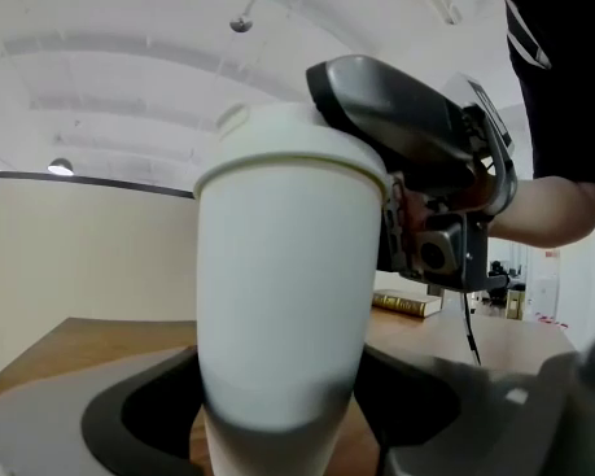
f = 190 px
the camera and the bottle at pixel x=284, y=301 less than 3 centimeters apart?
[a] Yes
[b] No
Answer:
[b] No
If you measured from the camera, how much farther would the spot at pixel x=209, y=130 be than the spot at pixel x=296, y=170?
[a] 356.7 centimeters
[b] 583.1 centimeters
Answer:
[a] 356.7 centimeters
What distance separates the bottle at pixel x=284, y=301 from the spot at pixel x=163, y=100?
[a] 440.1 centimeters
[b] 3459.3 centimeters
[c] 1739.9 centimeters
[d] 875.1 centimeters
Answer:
[a] 440.1 centimeters
